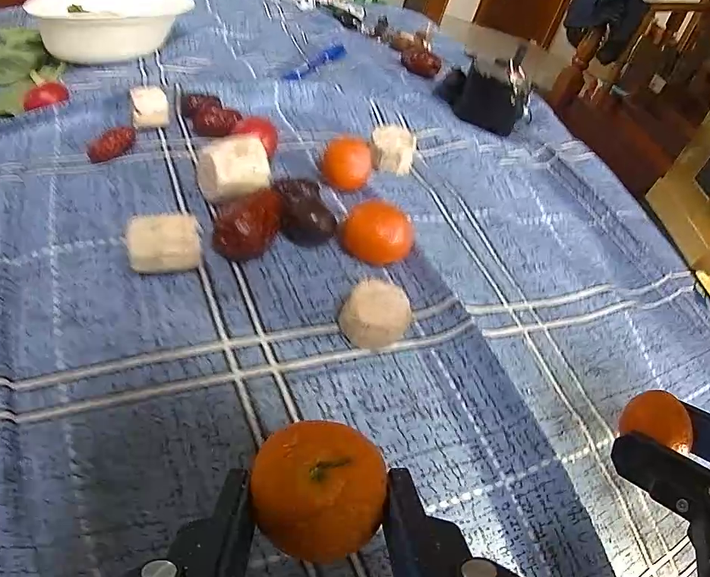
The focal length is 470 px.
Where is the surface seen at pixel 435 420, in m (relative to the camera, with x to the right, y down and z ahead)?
(0.034, 0.053, 0.184)

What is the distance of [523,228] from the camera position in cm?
29.5

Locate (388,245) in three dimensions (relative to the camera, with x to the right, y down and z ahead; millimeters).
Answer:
(16, -21, 226)

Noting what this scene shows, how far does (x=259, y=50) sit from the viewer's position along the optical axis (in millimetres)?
394

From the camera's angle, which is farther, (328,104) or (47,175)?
(328,104)

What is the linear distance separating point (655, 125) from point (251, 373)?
3.142 meters

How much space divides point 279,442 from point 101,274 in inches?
5.35

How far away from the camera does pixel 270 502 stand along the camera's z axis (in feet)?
0.315

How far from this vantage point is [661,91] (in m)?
2.495

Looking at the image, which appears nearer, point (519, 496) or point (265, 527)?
point (265, 527)

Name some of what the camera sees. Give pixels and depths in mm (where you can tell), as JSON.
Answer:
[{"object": "tomato", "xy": [260, 129]}, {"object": "white bowl", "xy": [109, 20], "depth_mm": 282}, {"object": "mandarin", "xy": [320, 490], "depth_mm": 95}, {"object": "blue checked tablecloth", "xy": [94, 395], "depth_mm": 152}, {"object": "black cup", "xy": [489, 95], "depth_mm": 364}]

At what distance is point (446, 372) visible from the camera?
0.665 ft

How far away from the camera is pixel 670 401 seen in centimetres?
15.1

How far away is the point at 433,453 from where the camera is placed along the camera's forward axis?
0.173 m

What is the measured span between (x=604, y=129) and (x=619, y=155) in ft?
0.937

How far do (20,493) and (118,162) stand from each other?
0.193m

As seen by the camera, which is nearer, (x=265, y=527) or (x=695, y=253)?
(x=265, y=527)

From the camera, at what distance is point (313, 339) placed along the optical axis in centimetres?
19.6
